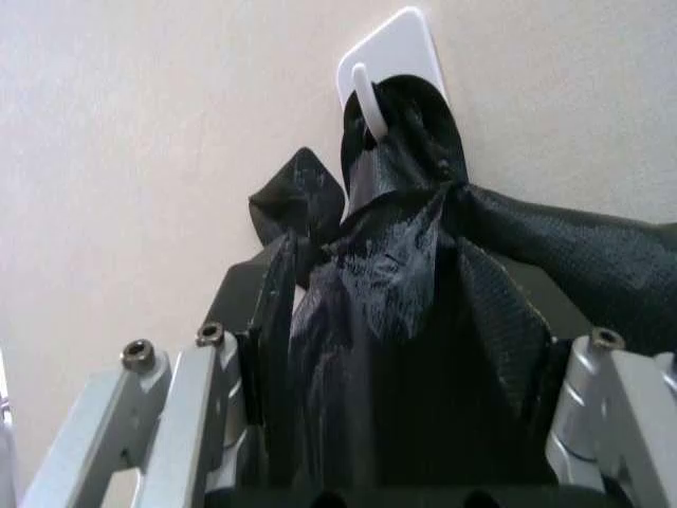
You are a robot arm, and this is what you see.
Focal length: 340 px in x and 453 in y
How far does the white hook @ <386, 64> lie from the point of view of this shot?
Answer:
The white hook @ <386, 64> has a depth from the camera of 17.0cm.
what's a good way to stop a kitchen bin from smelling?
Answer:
sprinkle baking soda in the bottom
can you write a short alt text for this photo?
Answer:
a robot gripper reaches toward shiny black material hanging on a pale wall.
Checking: how far is pixel <53, 388> from my camera right now?
Answer:
Seen from the camera, pixel <53, 388> lies at a depth of 37.5cm.
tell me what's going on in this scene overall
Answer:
a piece of crinkled, shiny black material is looped over a small white hook on a plain pale surface. metal gripper parts with dark fingers come in from the bottom left and bottom right, on either side of the material.
How far off is the white hook @ <386, 64> from pixel <394, 181>?
Answer:
The distance from pixel <394, 181> to the white hook @ <386, 64> is 7.1cm.
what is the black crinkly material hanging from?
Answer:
a white hook
